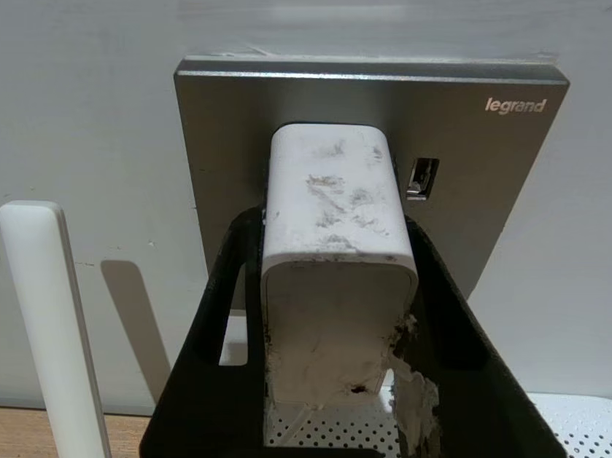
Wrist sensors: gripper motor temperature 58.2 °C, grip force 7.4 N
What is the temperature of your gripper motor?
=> My gripper motor is at 58.2 °C.
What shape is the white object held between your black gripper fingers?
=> It is a block with rounded corners.
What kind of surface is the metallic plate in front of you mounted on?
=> A plain, light grey wall
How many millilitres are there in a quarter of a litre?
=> There are 250 millilitres in a quarter of a litre.
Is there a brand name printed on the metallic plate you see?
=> Yes, the plate has a brand name in its upper right corner.
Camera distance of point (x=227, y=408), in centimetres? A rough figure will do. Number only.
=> 7
